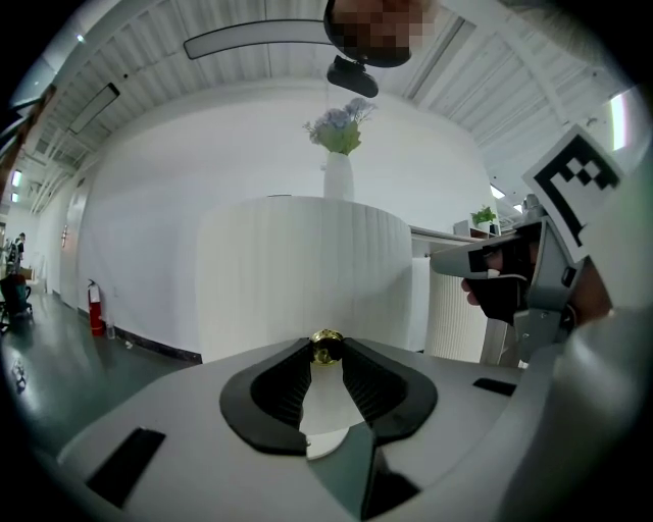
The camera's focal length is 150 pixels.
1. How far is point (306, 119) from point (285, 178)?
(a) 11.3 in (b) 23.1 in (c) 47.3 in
(b)
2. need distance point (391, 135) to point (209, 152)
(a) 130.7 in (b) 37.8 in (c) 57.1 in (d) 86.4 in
(c)
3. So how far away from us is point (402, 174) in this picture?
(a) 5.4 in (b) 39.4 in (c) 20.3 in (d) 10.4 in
(b)
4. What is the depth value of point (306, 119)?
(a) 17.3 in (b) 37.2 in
(b)
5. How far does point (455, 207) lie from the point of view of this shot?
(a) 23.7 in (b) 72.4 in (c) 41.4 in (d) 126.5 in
(c)
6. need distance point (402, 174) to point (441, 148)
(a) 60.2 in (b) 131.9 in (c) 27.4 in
(c)
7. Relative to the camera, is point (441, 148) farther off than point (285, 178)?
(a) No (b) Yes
(b)
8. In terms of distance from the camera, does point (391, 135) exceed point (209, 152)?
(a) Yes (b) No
(a)
